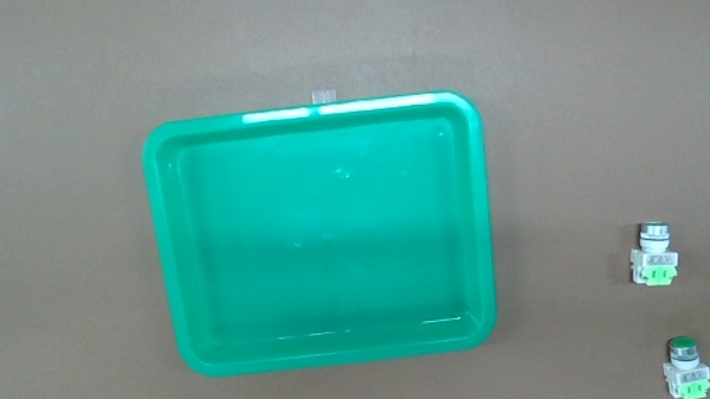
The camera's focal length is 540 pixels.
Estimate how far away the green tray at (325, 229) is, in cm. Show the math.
True span ≈ 32.8 cm
Opposite edges: (161, 251), (488, 217)
Apparent span = √((488 − 161)² + (251 − 217)²) = 329 px
Depth = focal length × true span / apparent span = 540 × 32.8 / 329 = 53.8 cm
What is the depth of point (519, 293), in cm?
58.6
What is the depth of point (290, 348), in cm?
57.2
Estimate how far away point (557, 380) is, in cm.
60.5
